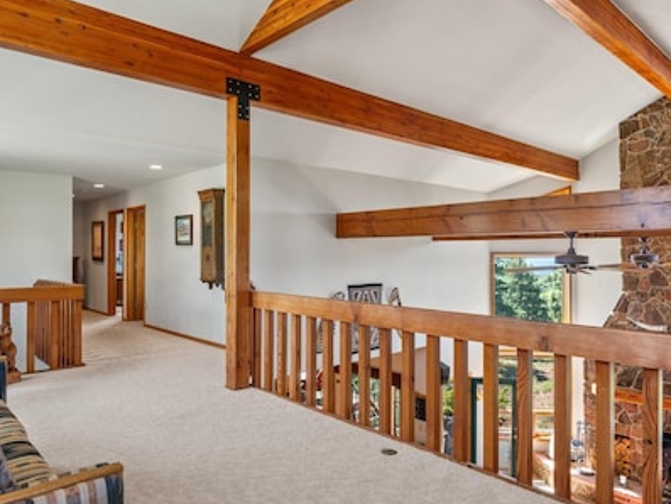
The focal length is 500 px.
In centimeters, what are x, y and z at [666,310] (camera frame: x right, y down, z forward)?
(435, 77, 660)

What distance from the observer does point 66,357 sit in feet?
14.9

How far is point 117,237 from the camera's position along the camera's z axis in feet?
29.6

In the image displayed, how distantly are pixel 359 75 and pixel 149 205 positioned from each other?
442 cm

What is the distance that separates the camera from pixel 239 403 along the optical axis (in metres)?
3.41

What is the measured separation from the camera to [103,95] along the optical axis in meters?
4.32

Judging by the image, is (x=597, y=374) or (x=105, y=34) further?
(x=105, y=34)

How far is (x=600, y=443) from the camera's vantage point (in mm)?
2028

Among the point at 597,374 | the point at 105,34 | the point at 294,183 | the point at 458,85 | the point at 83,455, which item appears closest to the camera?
the point at 597,374

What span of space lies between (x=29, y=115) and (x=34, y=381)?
2.29m

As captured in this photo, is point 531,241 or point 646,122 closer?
point 646,122

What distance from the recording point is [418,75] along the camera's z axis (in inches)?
192

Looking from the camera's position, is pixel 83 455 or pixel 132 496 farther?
pixel 83 455

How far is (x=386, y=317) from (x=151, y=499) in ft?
4.93

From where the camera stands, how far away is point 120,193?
28.3 feet

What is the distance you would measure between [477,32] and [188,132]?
2.92 metres

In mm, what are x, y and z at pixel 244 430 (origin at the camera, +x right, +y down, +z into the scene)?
(-530, 1037, 2900)

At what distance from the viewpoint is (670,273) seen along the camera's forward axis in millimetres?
6606

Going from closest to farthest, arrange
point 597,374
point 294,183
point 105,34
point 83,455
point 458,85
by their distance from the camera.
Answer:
1. point 597,374
2. point 83,455
3. point 105,34
4. point 458,85
5. point 294,183

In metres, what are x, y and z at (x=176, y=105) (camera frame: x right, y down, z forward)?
(-1.48, -1.36, 4.66)

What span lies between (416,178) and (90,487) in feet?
23.1

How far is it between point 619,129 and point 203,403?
6.90 meters

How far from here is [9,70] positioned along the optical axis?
12.4 feet
